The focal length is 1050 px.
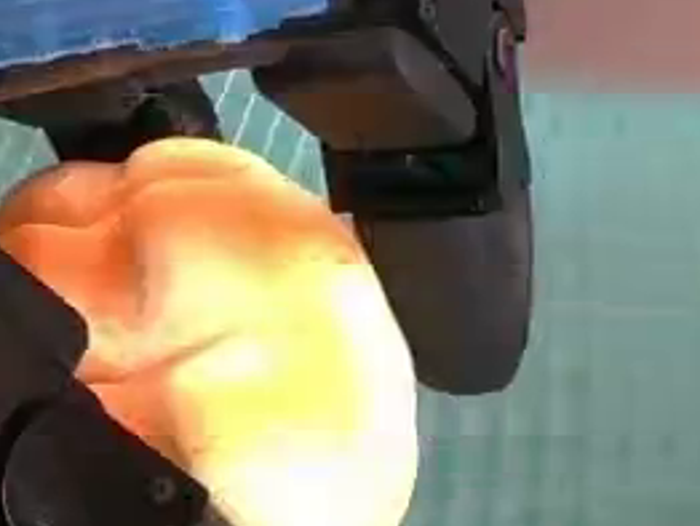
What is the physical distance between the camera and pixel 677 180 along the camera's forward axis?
11.29 inches

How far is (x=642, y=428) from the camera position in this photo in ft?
0.769

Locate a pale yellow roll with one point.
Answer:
[212,407]

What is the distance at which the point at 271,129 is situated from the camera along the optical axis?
0.318 meters

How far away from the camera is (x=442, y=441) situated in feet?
0.766

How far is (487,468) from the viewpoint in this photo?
0.749 ft

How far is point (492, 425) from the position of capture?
9.29 inches

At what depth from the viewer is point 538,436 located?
0.233m

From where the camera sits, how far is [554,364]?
0.810ft
